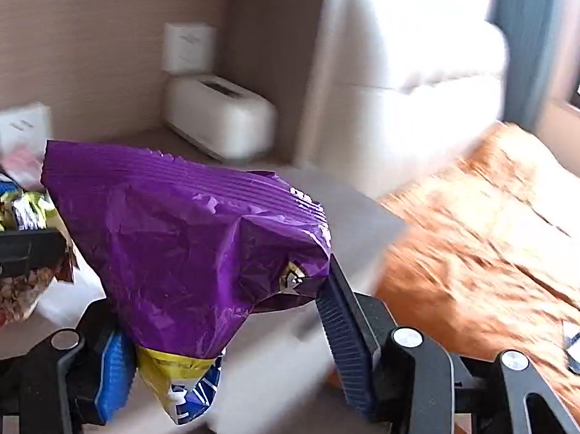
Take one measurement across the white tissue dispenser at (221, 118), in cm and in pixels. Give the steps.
True span ≈ 19.9 cm
Opposite edges: (167, 93), (272, 142)
Span in the image = sqrt((272 - 167)^2 + (142 - 93)^2) = 116 px
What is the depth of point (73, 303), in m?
0.289
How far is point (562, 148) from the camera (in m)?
1.661
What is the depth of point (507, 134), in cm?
149.4
